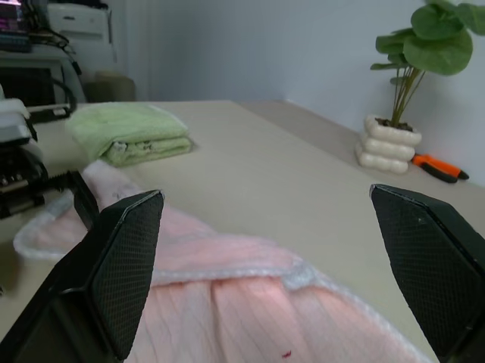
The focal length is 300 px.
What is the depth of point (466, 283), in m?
0.060
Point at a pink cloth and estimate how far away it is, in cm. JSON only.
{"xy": [233, 299], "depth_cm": 24.6}
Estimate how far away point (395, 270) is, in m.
0.086
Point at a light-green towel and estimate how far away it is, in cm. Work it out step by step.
Pixel: (123, 134)
Opposite edges: (72, 134), (187, 134)
Apparent span = 187 − 72 = 115 px
Real span ≈ 16.4 cm
Depth = focal length × real span / apparent span = 300 × 16.4 / 115 = 42.8 cm
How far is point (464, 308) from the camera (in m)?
0.060
